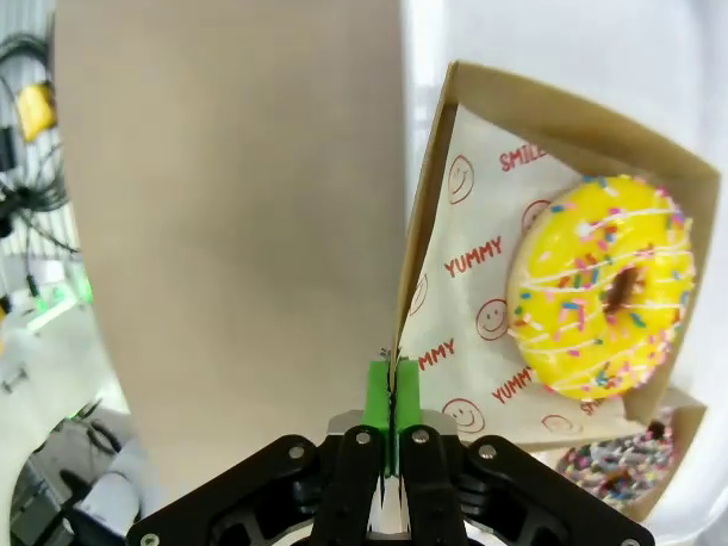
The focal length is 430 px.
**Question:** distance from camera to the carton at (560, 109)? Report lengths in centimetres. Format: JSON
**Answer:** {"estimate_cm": 13.3}

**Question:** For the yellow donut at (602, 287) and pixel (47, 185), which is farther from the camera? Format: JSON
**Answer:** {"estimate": "pixel (47, 185)"}

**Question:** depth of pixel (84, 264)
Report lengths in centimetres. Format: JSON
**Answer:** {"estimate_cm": 28.7}

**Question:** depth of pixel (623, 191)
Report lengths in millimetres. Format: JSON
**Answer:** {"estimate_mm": 139}

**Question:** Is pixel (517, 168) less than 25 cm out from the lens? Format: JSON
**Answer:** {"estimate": true}

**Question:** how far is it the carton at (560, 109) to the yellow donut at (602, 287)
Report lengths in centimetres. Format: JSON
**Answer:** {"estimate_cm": 6.7}

